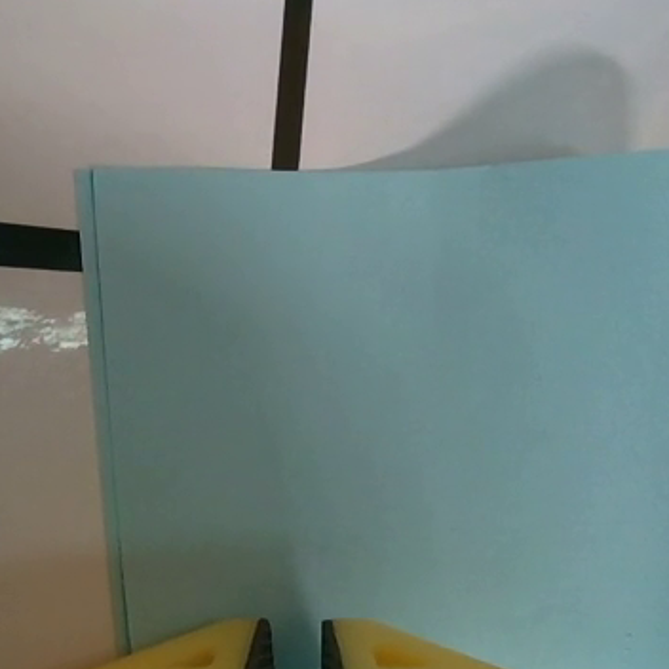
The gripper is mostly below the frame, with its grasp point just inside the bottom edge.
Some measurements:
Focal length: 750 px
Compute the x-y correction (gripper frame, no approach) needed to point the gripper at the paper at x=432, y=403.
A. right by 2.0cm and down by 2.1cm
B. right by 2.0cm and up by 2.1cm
B. right by 2.0cm and up by 2.1cm
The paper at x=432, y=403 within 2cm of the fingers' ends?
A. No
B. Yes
A. No
